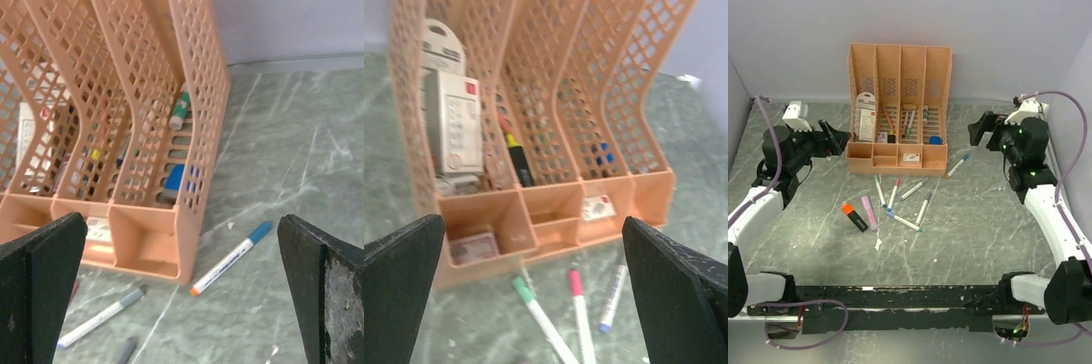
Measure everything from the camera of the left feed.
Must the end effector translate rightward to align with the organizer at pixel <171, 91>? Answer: No.
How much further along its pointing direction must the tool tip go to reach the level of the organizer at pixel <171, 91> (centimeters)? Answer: It's 34.6 centimeters.
